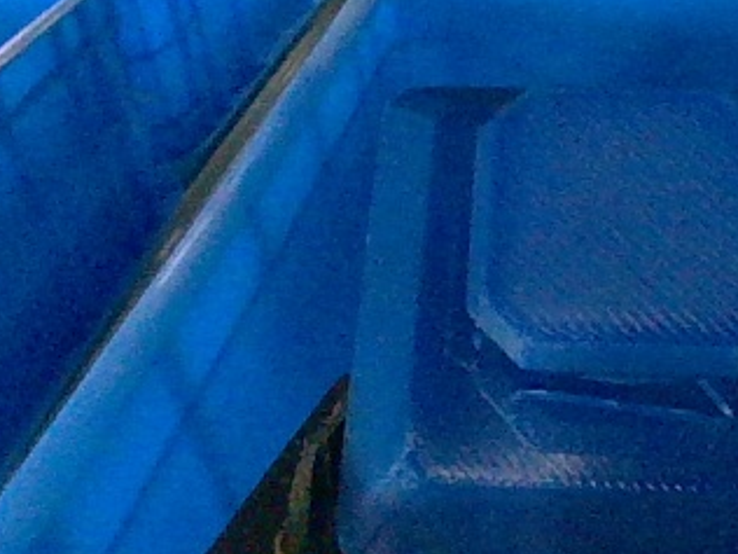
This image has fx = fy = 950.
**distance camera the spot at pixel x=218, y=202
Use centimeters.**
33.7 centimetres.

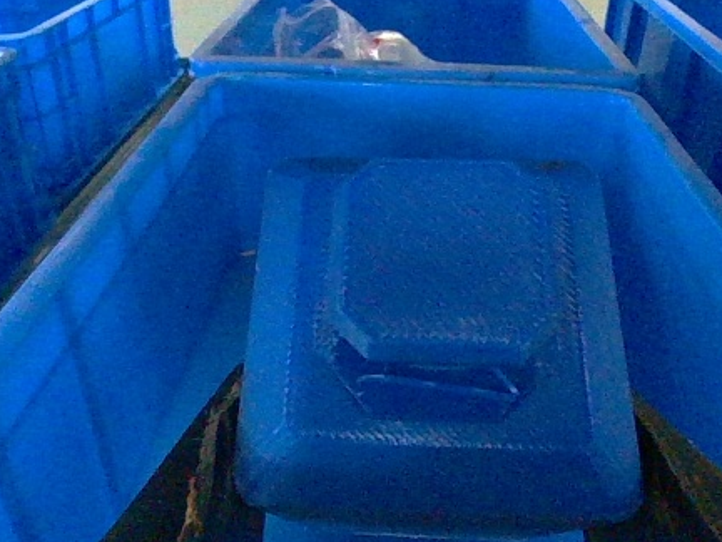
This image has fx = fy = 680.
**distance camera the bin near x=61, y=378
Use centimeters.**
28.8 centimetres.

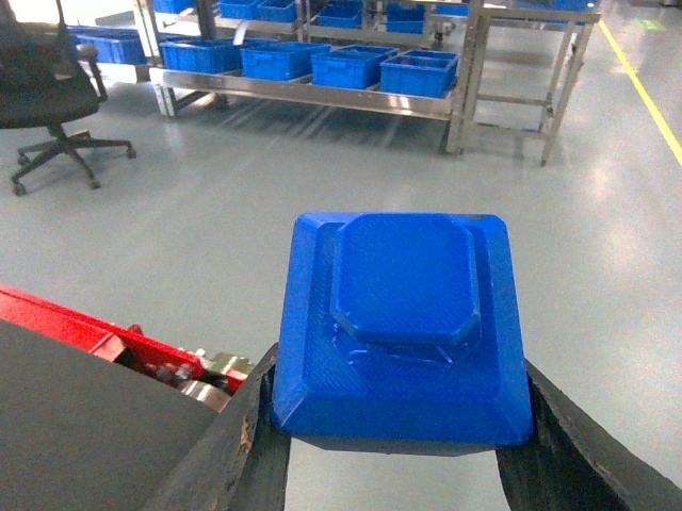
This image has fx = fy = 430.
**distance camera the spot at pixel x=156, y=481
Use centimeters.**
33.9 centimetres.

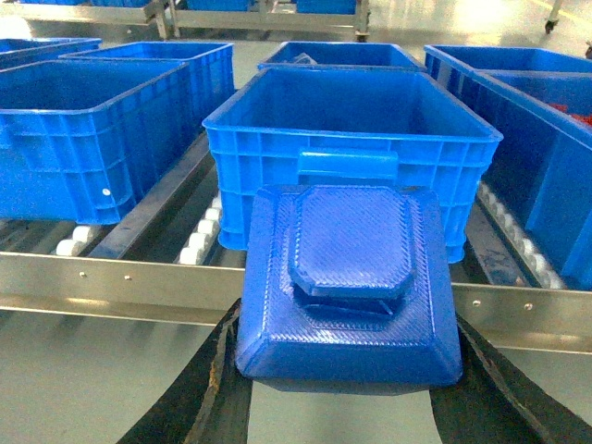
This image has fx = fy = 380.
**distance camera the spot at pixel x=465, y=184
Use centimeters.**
42.0 centimetres.

